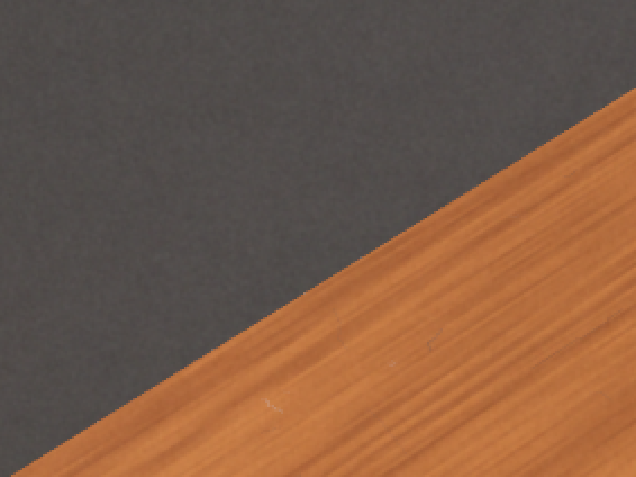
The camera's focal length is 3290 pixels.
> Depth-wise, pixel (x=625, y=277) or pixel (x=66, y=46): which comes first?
pixel (x=625, y=277)
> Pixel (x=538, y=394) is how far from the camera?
1018 mm
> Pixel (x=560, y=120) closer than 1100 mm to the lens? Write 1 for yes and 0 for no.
0
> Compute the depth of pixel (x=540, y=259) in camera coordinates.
1061 mm
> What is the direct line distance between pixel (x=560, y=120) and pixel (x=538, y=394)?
1513 mm
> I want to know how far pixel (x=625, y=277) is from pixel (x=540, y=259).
29 mm
